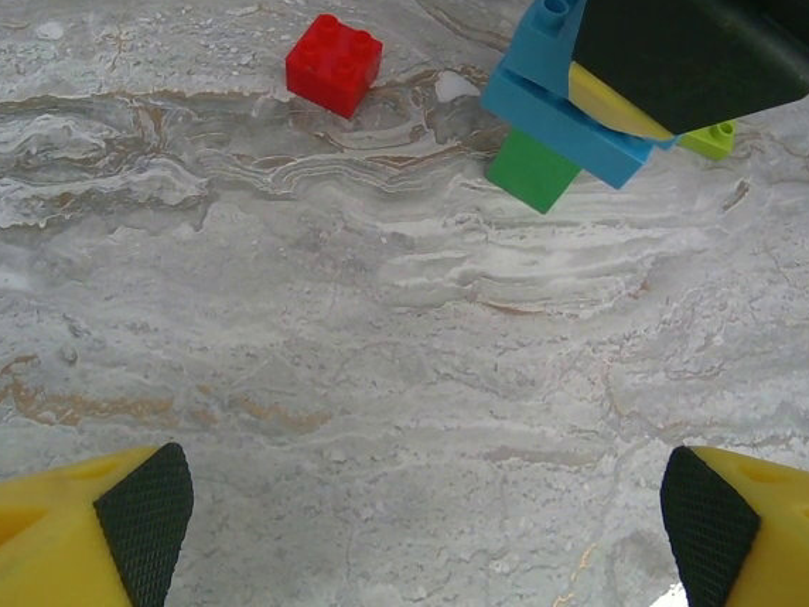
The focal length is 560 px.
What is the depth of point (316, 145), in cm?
24.0
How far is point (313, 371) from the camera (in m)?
0.204
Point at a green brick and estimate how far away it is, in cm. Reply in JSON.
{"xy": [532, 169], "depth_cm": 22.9}
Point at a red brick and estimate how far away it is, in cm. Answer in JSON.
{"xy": [333, 64], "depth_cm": 23.3}
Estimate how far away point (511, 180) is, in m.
0.242
